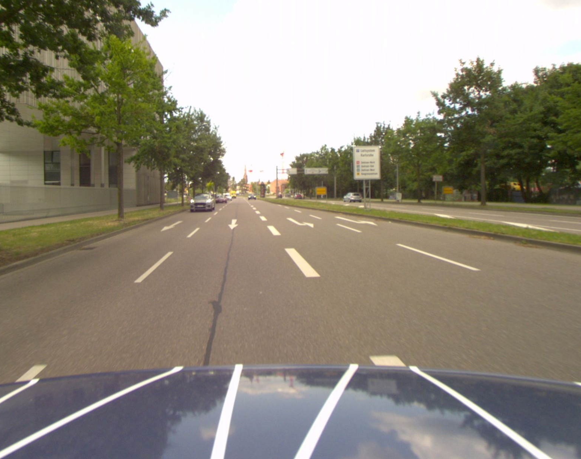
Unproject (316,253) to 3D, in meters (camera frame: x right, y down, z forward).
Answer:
(0.59, 0.60, 9.13)

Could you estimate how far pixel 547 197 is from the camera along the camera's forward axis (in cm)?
4090

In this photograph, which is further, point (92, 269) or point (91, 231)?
point (91, 231)

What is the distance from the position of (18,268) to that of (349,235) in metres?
9.94

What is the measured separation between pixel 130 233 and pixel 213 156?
3242 centimetres

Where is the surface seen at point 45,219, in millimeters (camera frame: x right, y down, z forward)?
(-16237, -596, 20323)

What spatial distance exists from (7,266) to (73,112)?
8.49m

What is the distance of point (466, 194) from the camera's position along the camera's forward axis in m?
54.4

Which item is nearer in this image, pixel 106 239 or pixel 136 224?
pixel 106 239

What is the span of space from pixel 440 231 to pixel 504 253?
367 cm

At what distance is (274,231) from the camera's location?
46.1 feet

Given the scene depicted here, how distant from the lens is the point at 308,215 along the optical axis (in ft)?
72.4

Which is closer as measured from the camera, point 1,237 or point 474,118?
point 1,237

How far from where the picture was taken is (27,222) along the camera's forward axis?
17.9m

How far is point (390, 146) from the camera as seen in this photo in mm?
41406

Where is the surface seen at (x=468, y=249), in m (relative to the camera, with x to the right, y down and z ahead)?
(4.49, 0.46, 9.76)

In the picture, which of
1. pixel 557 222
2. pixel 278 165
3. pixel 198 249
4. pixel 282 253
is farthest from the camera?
pixel 278 165

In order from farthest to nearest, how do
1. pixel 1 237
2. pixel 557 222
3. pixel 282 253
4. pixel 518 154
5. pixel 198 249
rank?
pixel 518 154 > pixel 557 222 > pixel 1 237 > pixel 198 249 > pixel 282 253

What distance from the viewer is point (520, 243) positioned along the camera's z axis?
32.0 feet

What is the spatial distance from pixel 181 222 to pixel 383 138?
120 feet

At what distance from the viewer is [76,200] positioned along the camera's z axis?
24.4 metres

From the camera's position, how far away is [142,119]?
46.5 feet

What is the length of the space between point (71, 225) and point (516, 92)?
147 ft
